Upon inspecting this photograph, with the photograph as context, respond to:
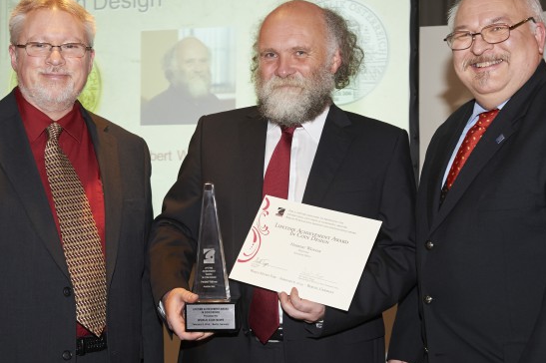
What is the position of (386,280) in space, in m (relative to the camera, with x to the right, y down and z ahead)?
(0.41, 0.36, 2.45)

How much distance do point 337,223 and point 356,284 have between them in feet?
0.70

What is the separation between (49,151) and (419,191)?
1.41 metres

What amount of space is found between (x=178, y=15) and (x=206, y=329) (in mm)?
2961

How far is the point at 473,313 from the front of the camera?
2270 mm

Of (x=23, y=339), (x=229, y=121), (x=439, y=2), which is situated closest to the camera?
(x=23, y=339)

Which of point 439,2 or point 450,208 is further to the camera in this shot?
point 439,2

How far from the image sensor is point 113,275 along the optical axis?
2460 mm

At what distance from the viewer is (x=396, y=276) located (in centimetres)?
247

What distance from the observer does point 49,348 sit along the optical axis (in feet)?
7.44

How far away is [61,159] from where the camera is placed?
2469 millimetres

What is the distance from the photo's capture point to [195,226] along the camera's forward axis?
8.81 feet

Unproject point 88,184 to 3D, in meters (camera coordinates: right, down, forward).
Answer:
(-0.69, 0.01, 2.52)

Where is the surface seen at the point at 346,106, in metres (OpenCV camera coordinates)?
(0.48, -0.49, 4.47)

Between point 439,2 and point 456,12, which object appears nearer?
point 456,12

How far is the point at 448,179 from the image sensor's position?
2482 mm

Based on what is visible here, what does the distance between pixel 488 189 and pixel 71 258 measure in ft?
4.73

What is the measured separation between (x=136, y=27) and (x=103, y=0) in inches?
12.3

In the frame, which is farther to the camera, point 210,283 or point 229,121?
point 229,121

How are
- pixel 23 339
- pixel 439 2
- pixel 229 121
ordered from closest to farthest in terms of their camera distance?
pixel 23 339 < pixel 229 121 < pixel 439 2

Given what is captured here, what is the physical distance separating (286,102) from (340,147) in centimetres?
27

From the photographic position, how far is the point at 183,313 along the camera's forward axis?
233 cm

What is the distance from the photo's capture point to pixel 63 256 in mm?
2301
